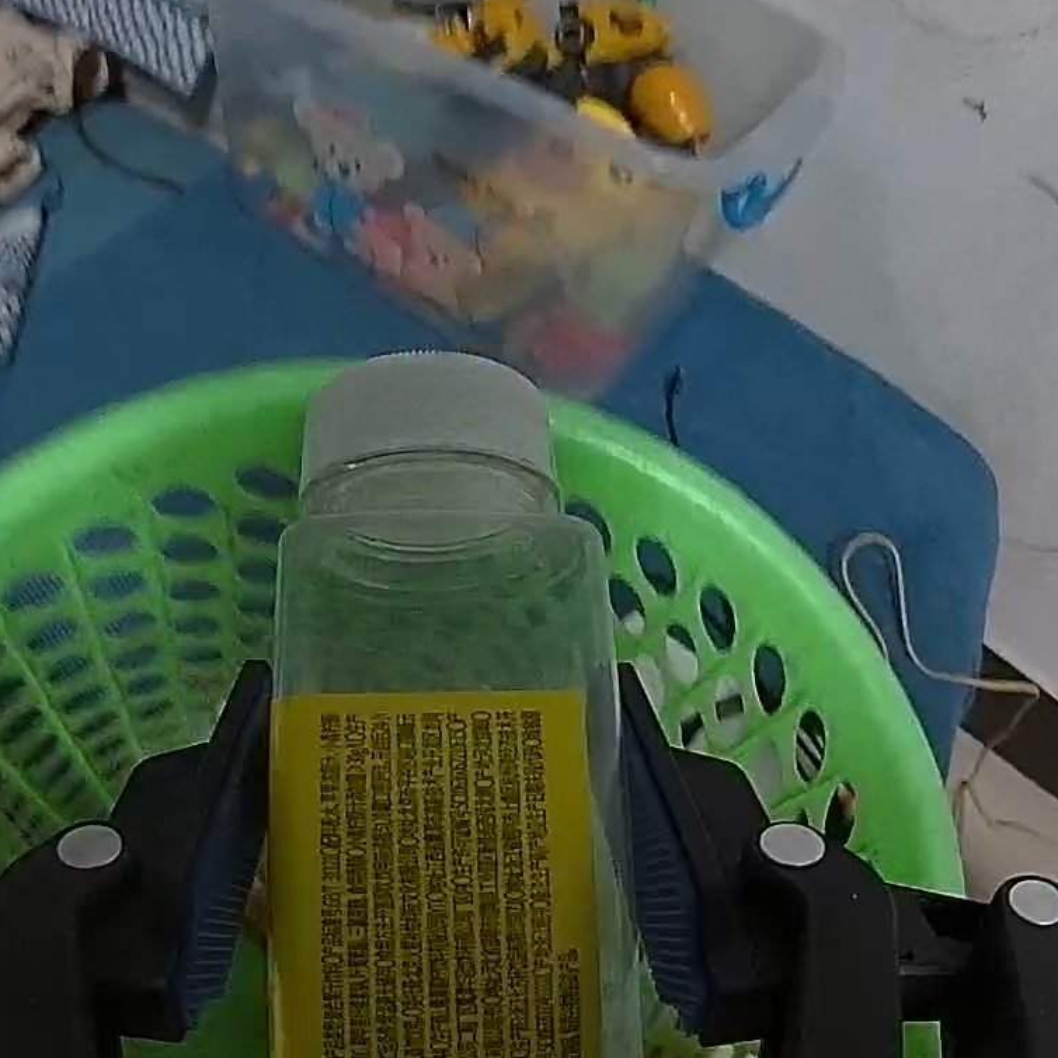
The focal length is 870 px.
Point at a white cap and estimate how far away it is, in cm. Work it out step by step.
Pixel: (421, 396)
Edge pixels: (306, 419), (546, 412)
Size in the image = sqrt((546 - 306)^2 + (419 - 412)^2) = 240 px
True size ≈ 3.6 cm
Depth = focal length * true size / size in the image = 870 * 3.6 / 240 = 13.1 cm
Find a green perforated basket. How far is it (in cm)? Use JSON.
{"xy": [70, 625], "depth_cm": 21.3}
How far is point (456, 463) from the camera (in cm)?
11.7
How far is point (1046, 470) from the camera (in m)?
0.66
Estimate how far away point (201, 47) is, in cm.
66.6
